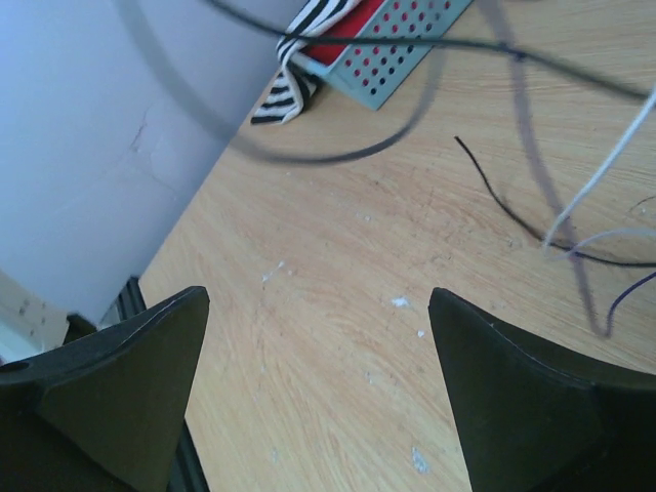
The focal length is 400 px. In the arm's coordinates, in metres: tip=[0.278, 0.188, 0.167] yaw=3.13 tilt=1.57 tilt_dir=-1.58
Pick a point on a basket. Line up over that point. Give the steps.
Basket: at (365, 72)
Where the gripper would land: (505, 402)
Error right in the picture ≈ -0.029 m
Error up in the picture ≈ 0.349 m
Picture right, in the arm's axes = (cos(yaw), sin(yaw)) = (cos(3.13), sin(3.13)) = (-1.000, 0.012)
Picture up, in the arm's axes = (-sin(yaw), cos(yaw)) = (-0.012, -1.000)
Move = error right × picture right + error up × picture up = -0.029 × (-1.000, 0.012) + 0.349 × (-0.012, -1.000) = (0.025, -0.349) m
Target = tip + move = (0.278, 0.188) + (0.025, -0.349) = (0.303, -0.161) m
Length of the move = √(0.025² + (-0.349)²) = 0.350 m
Already lined up (within 0.02 m)? 0.350 ≥ 0.02, so no
